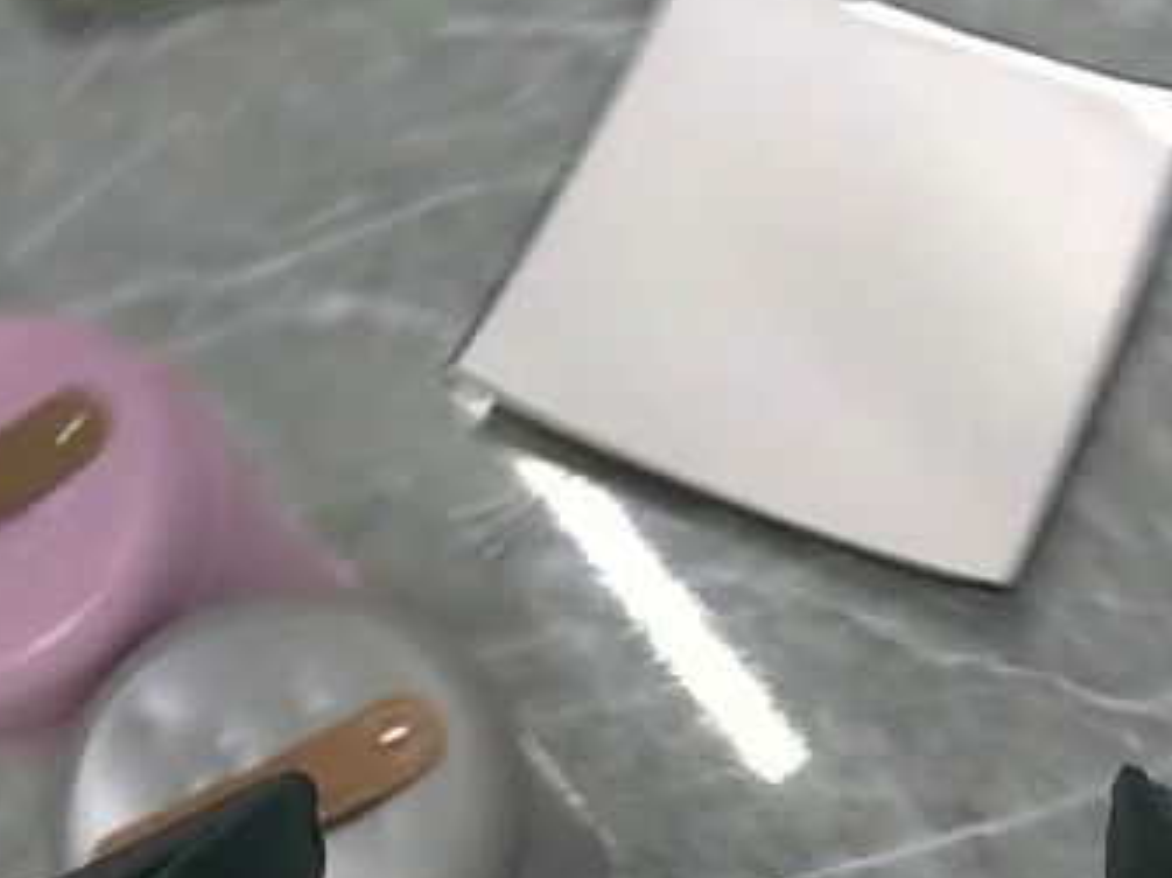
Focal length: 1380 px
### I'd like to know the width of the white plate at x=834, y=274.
20.8cm

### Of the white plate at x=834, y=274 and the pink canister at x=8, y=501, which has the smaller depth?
The pink canister

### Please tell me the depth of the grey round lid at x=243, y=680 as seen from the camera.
31.3cm

